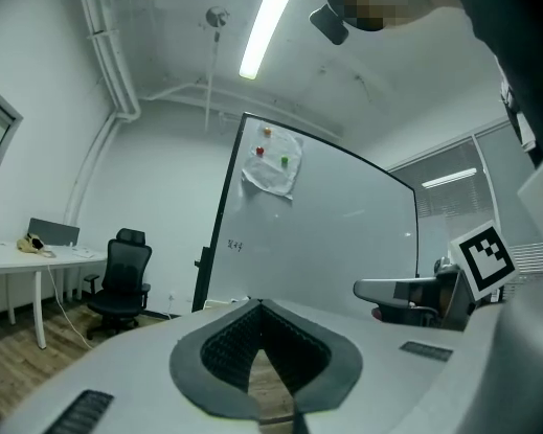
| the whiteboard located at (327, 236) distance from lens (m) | 0.6 |
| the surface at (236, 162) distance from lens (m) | 0.5 |
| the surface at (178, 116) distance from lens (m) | 2.1 |
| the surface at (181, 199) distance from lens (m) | 2.0 |
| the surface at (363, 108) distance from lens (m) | 2.2 |
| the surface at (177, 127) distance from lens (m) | 2.1 |
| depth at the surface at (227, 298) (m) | 0.5 |
